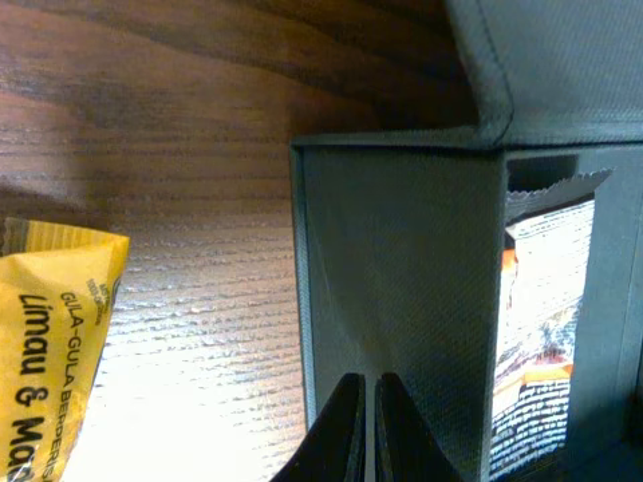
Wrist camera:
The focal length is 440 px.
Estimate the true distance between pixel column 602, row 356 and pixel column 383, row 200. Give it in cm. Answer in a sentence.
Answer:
A string stretched from pixel column 602, row 356 to pixel column 383, row 200 would measure 18.1 centimetres.
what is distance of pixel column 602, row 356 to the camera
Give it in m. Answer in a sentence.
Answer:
The range from the camera to pixel column 602, row 356 is 0.203 metres.
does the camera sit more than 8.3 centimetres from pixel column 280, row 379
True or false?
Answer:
true
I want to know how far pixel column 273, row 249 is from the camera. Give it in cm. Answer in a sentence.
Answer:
Seen from the camera, pixel column 273, row 249 lies at a depth of 13.4 centimetres.
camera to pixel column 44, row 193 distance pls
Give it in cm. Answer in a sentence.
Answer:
The range from the camera to pixel column 44, row 193 is 10.9 centimetres.
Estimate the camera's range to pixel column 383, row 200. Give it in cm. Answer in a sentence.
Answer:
In this image, the depth of pixel column 383, row 200 is roughly 9.2 centimetres.
